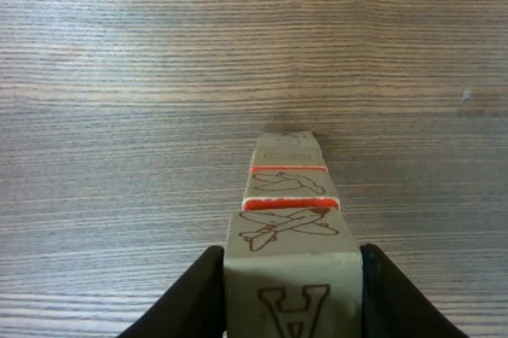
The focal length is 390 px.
The image puts the narrow pale wooden-cube tower seen at (292, 255) at a depth of 8.7 cm.
Ignoring sideways offset, the brown sketch seen at (300, 221) is ahead of the fingertips along the gripper's axis by 1.2 cm.
Seen from the wrist camera, the narrow pale wooden-cube tower seen at (292, 255) sits off the gripper axis vertically, at 0.9 cm up.
The gripper is lined up with the brown sketch seen at (300, 221) once it moves 0.2 cm to the right and 0.4 cm up.
